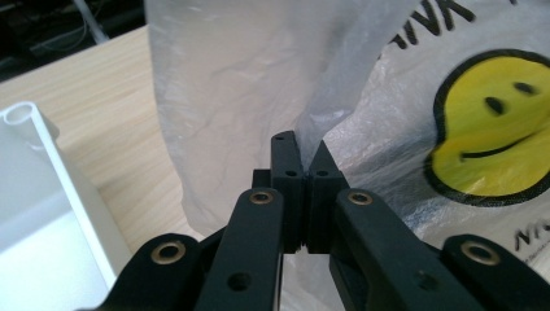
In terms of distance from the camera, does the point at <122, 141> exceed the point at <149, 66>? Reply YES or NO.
NO.
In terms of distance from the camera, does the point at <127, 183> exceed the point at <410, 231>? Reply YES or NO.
YES.
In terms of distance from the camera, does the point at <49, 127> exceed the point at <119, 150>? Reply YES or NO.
NO.
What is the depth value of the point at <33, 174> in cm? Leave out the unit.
21.2
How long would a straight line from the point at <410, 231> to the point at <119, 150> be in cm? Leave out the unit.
26.1
